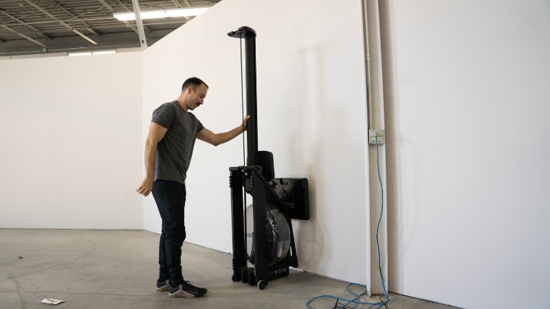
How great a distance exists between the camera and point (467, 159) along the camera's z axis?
6.46 feet

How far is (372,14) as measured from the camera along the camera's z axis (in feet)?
7.70

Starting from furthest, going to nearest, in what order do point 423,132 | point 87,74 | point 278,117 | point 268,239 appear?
point 87,74, point 278,117, point 268,239, point 423,132

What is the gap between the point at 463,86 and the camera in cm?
199

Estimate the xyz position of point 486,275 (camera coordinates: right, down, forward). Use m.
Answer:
(1.07, 0.61, 1.90)

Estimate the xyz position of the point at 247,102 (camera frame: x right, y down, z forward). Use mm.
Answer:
(-204, -380, 2738)

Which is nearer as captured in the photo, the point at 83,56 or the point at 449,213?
the point at 449,213

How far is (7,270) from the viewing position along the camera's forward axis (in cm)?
297

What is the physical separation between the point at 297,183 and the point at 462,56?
135 centimetres

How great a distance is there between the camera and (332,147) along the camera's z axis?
261cm

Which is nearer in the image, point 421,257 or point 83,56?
point 421,257

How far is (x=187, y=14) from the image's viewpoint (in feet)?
24.2

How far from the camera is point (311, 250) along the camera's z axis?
2.74 metres

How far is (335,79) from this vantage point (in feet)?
8.54

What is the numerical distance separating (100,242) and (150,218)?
0.94 metres

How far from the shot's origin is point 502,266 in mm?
1846

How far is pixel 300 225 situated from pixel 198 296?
916 mm

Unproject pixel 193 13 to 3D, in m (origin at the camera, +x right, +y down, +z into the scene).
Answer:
(-1.60, -2.78, 7.34)

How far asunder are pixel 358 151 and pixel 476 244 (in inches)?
33.7

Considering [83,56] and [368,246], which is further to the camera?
[83,56]

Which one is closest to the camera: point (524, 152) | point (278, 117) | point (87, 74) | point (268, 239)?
point (524, 152)

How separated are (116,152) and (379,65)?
4329 millimetres

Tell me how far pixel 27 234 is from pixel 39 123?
1721 mm
